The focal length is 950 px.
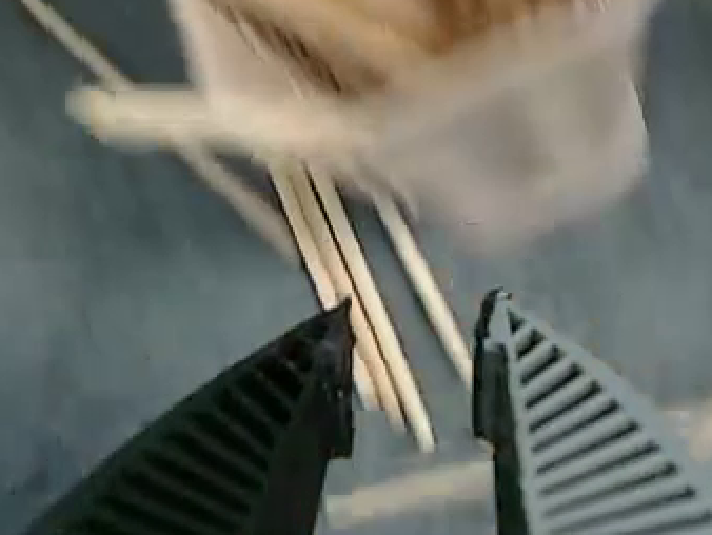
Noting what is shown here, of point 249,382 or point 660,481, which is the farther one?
point 249,382

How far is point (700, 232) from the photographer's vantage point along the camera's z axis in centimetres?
27.3

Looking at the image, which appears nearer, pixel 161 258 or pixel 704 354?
pixel 704 354

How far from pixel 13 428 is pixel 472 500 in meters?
0.158

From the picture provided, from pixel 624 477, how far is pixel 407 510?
0.667 feet

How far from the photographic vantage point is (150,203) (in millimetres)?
328

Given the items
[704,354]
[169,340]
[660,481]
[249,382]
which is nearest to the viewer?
[660,481]

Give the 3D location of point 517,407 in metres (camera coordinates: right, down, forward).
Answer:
(0.018, 0.015, 0.106)

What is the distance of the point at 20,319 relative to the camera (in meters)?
0.338

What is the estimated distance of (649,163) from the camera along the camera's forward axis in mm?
280

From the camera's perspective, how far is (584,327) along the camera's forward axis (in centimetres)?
28.0

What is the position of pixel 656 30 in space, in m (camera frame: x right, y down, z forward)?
(0.092, -0.072, 0.285)

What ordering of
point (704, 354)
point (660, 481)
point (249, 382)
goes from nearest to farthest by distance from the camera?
point (660, 481) → point (249, 382) → point (704, 354)

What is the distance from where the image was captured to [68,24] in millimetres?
347

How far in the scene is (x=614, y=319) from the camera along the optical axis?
27.8cm

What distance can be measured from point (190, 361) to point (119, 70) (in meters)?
0.107

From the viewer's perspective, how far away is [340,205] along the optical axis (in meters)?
0.309

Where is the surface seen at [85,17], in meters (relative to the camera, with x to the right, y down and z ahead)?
(-0.099, -0.091, 0.346)

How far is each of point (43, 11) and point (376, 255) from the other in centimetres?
16.0

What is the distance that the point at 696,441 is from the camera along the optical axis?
0.882ft

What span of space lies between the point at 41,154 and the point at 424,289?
0.150m

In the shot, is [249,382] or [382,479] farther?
[382,479]
